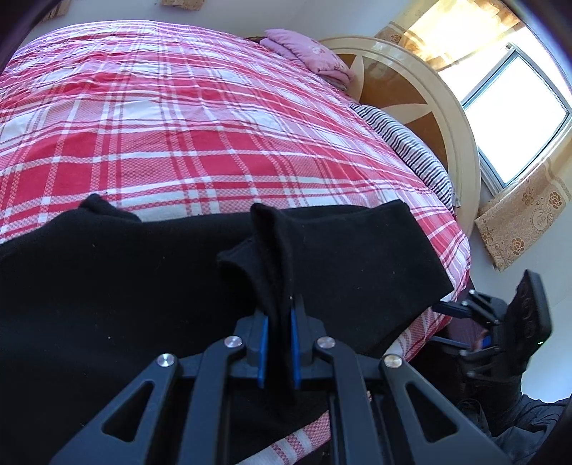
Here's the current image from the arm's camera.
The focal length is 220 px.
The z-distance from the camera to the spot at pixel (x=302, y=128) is 30 centimeters.
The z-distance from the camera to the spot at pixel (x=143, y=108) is 16 centimeters.
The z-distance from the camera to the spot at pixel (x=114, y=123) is 13 centimeters.
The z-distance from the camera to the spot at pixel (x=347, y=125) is 50 centimeters.
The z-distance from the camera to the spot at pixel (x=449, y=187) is 61 centimeters.
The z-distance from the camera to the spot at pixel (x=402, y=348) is 18 centimeters.
